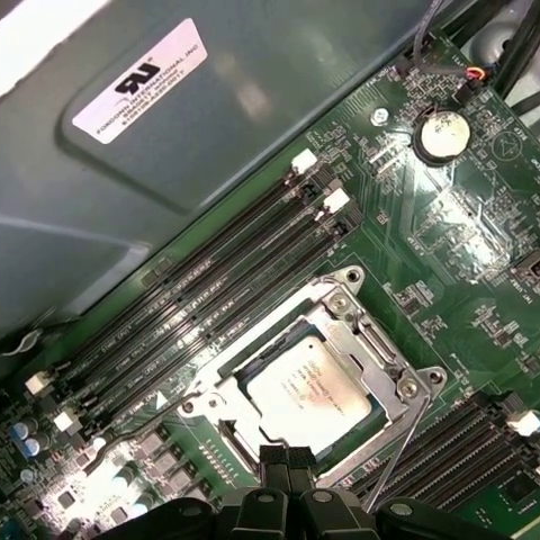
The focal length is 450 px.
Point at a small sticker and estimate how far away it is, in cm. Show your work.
Location: (179, 53)
Edge pixels: (87, 133), (198, 36)
Span in pixels = √((198 − 87)² + (133 − 36)²) = 147 px
Real span ≈ 3.0 cm
Distance = focal length × real span / span in pixels = 450 × 3.0 / 147 = 9.2 cm
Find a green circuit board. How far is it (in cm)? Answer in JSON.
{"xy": [441, 241], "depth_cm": 19.0}
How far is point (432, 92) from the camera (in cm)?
19.0
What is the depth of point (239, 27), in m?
0.096
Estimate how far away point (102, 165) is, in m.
0.107
